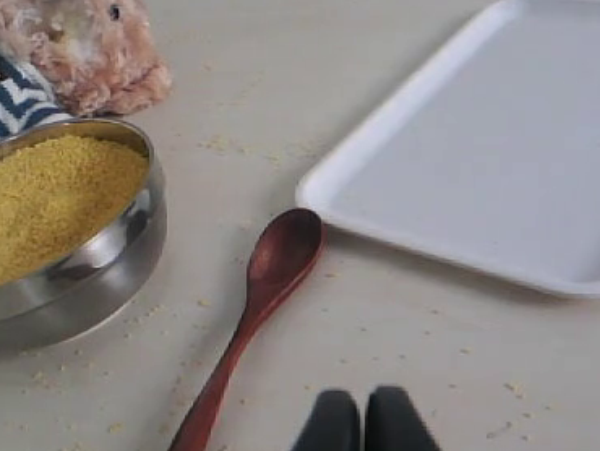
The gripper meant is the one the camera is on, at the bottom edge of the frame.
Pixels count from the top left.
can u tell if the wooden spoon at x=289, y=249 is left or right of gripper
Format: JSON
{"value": "left"}
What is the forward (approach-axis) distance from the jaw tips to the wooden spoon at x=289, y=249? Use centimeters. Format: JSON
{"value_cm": 27.8}
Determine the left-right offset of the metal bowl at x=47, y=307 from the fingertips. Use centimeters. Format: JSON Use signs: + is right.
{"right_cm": -13.7}
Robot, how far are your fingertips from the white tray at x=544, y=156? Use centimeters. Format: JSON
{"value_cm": 33.4}
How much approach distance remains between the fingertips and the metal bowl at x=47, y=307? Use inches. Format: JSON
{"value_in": 8.7}
